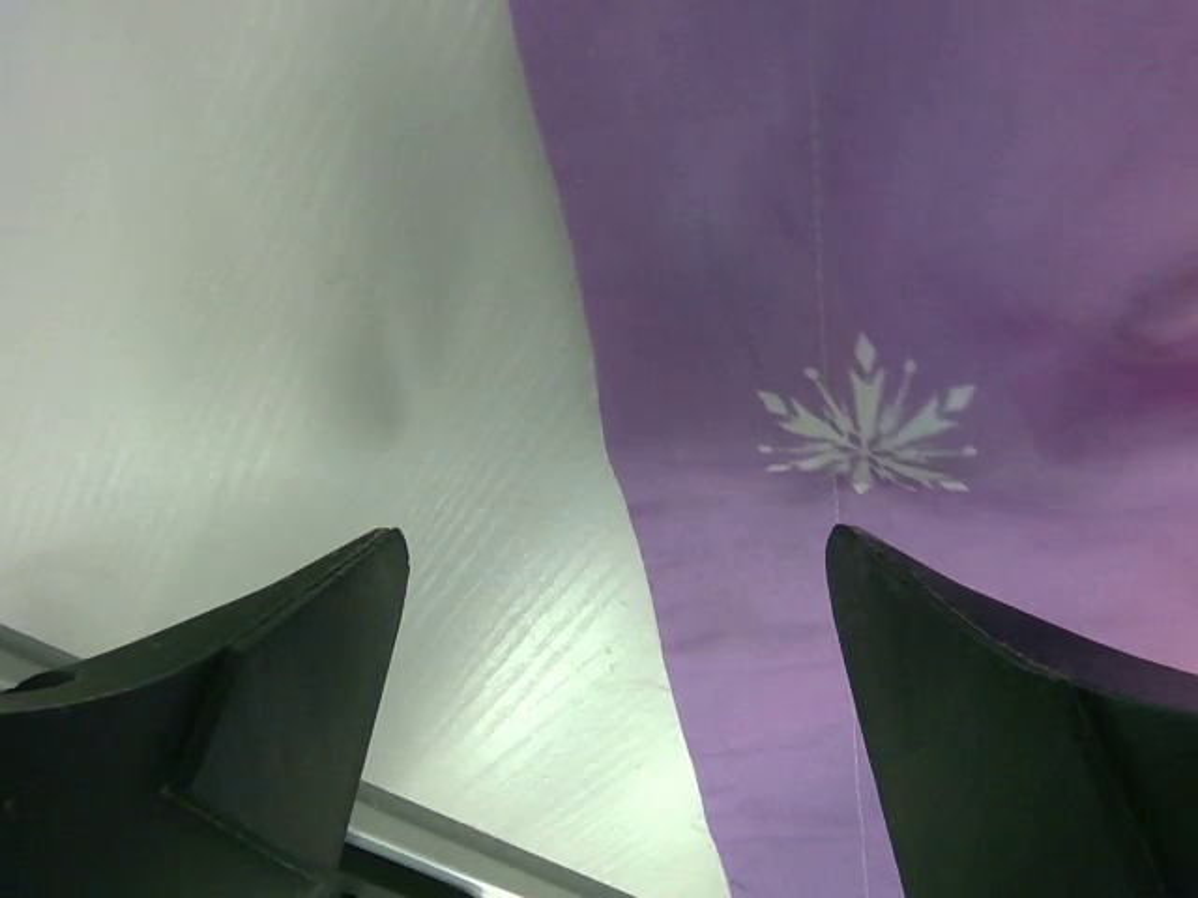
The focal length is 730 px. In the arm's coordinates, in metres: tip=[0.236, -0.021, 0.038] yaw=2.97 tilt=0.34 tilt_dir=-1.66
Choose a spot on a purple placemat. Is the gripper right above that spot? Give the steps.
Purple placemat: pixel (884, 234)
Spot straight below the gripper: (617, 481)
Gap right in the image ≈ 0.050 m
Gap up in the image ≈ 0.058 m
Image right, in the arm's axes = (cos(yaw), sin(yaw)) = (cos(2.97), sin(2.97)) = (-0.985, 0.171)
Image up, in the arm's axes = (-sin(yaw), cos(yaw)) = (-0.171, -0.985)
Move = gap right * image right + gap up * image up = 0.050 * (-0.985, 0.171) + 0.058 * (-0.171, -0.985) = (-0.059, -0.049) m
Goal = tip + move = (0.236, -0.021) + (-0.059, -0.049) = (0.177, -0.070) m
Distance to move = sqrt((-0.059)^2 + (-0.049)^2) = 0.077 m
Lined up (within 0.02 m)? 0.077 >= 0.02, so no
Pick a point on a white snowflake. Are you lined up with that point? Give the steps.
White snowflake: pixel (871, 444)
Spot straight below the gripper: (617, 481)
Gap right in the image ≈ 0.055 m
Gap up in the image ≈ 0.013 m
Image right, in the arm's axes = (cos(yaw), sin(yaw)) = (cos(2.97), sin(2.97)) = (-0.985, 0.171)
Image up, in the arm's axes = (-sin(yaw), cos(yaw)) = (-0.171, -0.985)
Move = gap right * image right + gap up * image up = 0.055 * (-0.985, 0.171) + 0.013 * (-0.171, -0.985) = (-0.056, -0.003) m
Goal = tip + move = (0.236, -0.021) + (-0.056, -0.003) = (0.180, -0.024) m
Distance to move = sqrt((-0.056)^2 + (-0.003)^2) = 0.056 m
Lined up (within 0.02 m)? 0.056 >= 0.02, so no
